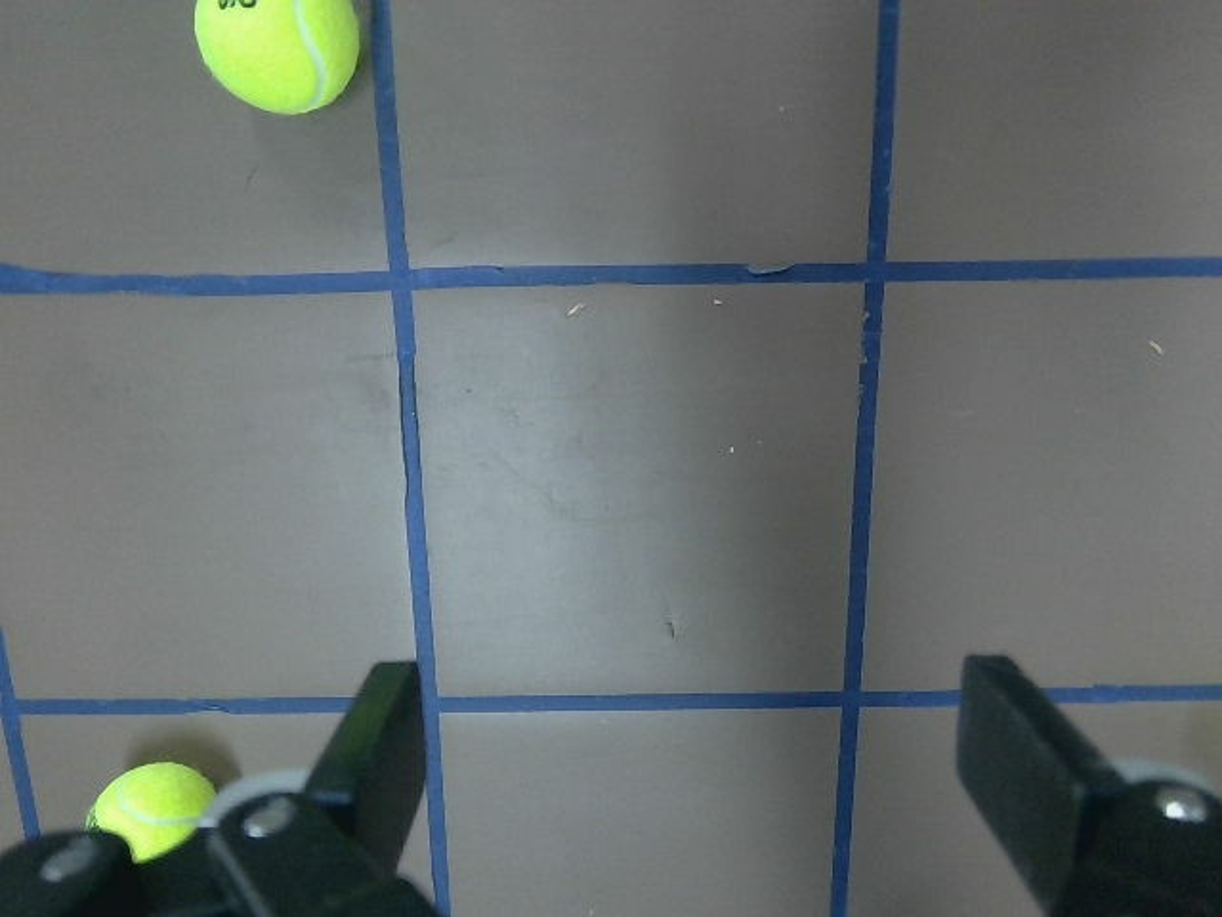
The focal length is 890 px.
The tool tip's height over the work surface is 12 in.
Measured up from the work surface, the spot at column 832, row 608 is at 0 in.
